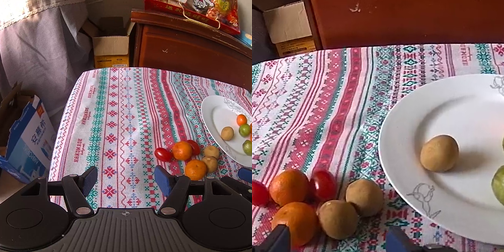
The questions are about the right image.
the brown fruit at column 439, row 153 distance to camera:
22 cm
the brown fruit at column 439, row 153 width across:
3 cm
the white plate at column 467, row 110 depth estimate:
28 cm
